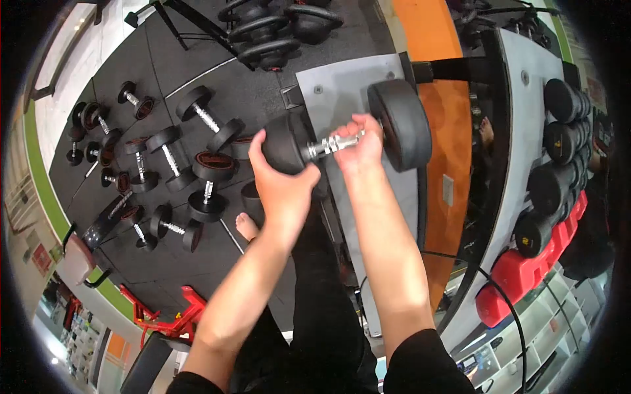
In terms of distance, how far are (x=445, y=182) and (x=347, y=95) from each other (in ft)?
1.774

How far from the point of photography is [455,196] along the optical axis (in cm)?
62.0

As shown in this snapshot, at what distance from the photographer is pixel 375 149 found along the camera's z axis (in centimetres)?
30.2

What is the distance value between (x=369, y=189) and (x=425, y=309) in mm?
198

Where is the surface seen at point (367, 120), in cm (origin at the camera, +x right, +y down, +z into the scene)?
(9.3, -13.3, 31.9)

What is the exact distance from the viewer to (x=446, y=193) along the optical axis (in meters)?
0.676

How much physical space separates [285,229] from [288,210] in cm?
2.6

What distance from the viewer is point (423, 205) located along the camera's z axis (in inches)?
20.22

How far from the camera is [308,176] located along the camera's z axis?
295mm

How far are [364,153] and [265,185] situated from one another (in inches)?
6.26

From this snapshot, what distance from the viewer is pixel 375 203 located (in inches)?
11.06

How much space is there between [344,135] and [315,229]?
0.282 metres

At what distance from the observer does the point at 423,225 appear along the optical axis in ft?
1.813

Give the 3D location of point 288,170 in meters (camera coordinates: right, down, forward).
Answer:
(-0.036, -0.041, 0.299)

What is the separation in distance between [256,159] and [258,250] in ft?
0.433

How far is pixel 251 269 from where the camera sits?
244mm

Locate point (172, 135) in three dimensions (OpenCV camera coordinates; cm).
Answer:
(-63.6, -28.6, 72.0)

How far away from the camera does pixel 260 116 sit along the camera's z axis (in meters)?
0.730
